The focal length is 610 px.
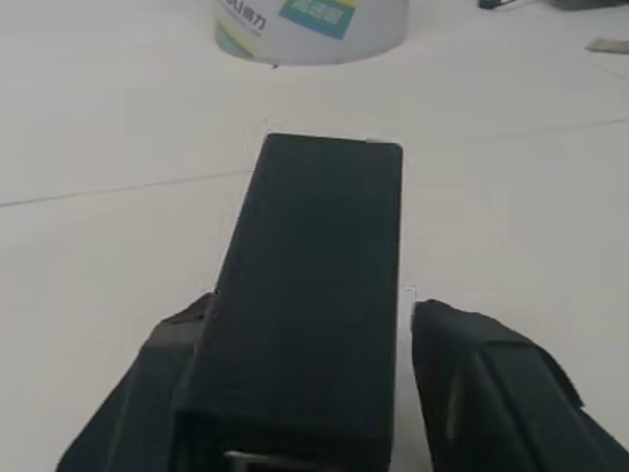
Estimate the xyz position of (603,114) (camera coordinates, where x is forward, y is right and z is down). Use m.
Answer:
(0.226, 0.103, -0.043)

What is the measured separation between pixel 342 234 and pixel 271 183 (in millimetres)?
16

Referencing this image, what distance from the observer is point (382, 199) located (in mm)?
89

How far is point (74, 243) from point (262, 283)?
0.108 metres

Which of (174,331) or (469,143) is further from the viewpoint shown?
(469,143)

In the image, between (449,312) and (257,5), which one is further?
(257,5)

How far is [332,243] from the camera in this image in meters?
0.081

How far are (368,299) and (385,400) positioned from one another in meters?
0.014

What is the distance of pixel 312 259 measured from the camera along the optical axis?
78 millimetres

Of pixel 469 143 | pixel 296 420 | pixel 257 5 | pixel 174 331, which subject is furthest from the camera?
pixel 257 5

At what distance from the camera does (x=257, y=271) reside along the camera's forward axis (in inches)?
2.97

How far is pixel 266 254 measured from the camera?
7.8 centimetres

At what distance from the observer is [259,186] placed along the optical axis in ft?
0.300

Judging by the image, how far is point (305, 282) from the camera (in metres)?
0.075

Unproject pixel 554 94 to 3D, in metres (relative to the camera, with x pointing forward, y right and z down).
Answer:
(0.243, 0.092, -0.054)

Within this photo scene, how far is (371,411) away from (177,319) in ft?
0.159

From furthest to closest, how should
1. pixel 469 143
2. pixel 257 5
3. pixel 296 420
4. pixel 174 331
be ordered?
pixel 257 5
pixel 469 143
pixel 174 331
pixel 296 420

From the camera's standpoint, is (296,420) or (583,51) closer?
(296,420)

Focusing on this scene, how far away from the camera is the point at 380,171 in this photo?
94mm

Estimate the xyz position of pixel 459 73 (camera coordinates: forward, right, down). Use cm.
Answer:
(26.0, 6.0, -6.8)

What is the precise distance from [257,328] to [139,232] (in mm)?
109

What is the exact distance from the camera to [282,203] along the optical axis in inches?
3.46
